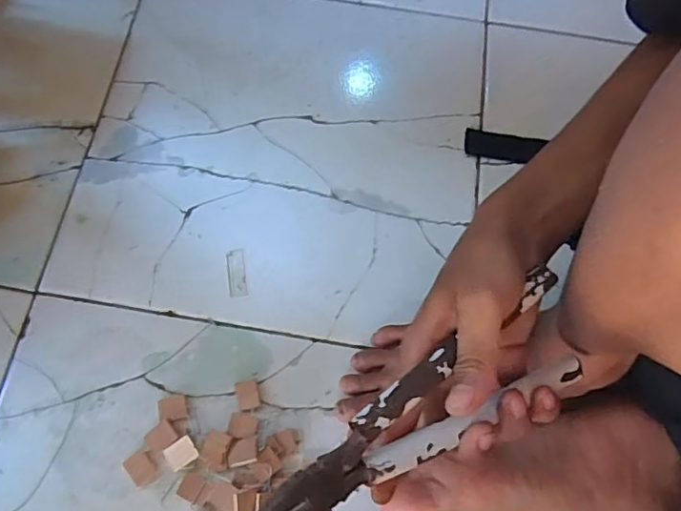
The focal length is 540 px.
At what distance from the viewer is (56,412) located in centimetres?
44.1

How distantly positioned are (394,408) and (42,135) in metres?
0.47

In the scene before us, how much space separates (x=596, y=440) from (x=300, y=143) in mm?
371

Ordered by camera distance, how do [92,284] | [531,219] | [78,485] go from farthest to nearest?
[92,284], [78,485], [531,219]

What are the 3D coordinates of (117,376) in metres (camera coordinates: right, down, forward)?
(-0.195, 0.105, 0.459)

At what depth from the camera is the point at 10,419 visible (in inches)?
17.21

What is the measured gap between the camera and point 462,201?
55.2cm

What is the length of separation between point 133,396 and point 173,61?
36.1 centimetres

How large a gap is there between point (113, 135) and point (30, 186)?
0.10 m

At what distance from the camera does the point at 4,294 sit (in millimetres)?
475

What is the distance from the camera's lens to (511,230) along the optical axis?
34.1 centimetres

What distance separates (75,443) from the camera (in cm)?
43.6

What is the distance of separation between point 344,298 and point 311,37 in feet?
1.01

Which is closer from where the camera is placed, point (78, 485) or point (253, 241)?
point (78, 485)

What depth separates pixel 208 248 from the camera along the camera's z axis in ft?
1.68

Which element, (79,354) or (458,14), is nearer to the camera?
(79,354)

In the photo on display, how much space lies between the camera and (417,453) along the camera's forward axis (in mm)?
304

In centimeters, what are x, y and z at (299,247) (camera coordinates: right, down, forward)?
(-4.1, -0.8, 52.2)

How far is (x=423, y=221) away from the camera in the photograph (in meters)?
0.54

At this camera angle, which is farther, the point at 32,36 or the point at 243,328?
the point at 32,36

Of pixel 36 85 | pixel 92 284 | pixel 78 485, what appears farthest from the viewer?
pixel 36 85

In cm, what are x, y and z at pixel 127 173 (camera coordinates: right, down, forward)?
(-21.6, -8.4, 53.2)

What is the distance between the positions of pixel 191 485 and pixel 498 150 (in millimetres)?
435
